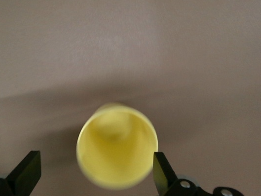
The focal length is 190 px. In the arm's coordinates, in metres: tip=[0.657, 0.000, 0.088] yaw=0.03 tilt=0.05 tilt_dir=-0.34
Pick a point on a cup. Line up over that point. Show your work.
Cup: pixel (117, 145)
Where the gripper would land: (99, 121)
Error right in the picture ≈ 0.022 m
Error up in the picture ≈ -0.032 m
Picture right, in the arm's axes = (cos(yaw), sin(yaw)) = (cos(0.03), sin(0.03)) = (1.000, 0.030)
Picture up, in the arm's axes = (-sin(yaw), cos(yaw)) = (-0.030, 1.000)
Move = error right × picture right + error up × picture up = 0.022 × (1.000, 0.030) + (-0.032) × (-0.030, 1.000) = (0.023, -0.031) m
New position = tip + move = (0.657, 0.000) + (0.023, -0.031) = (0.680, -0.031) m
Distance to move = √(0.023² + (-0.031)²) = 0.039 m
Lined up to begin with (within 0.02 m)? 0.039 ≥ 0.02, so no
